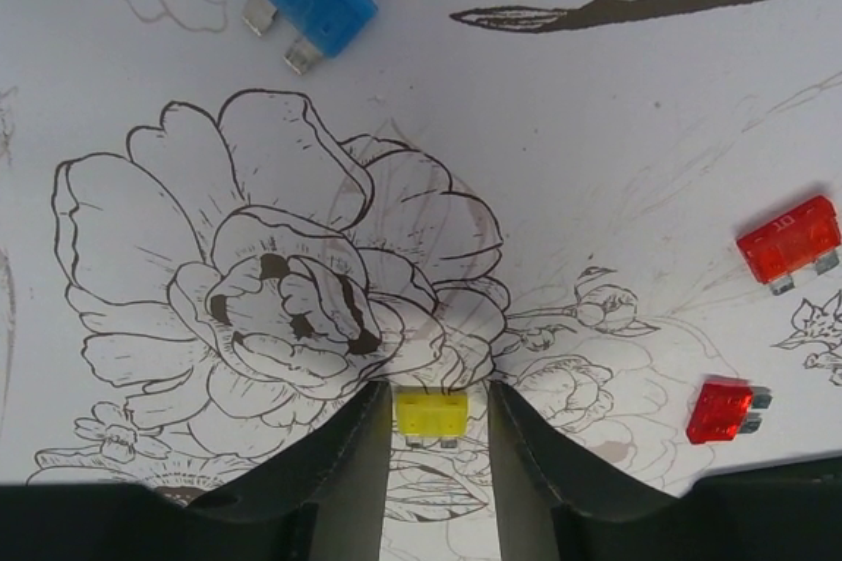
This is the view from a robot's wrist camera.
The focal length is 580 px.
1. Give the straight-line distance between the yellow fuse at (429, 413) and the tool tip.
The distance from the fingertips to the yellow fuse at (429, 413) is 6 millimeters.
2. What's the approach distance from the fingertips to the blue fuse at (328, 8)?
In the pointing direction, the distance still to close between the jaws and the blue fuse at (328, 8) is 24 millimeters.
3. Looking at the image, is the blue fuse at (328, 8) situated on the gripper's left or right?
To reach the blue fuse at (328, 8), the hand has to go left.
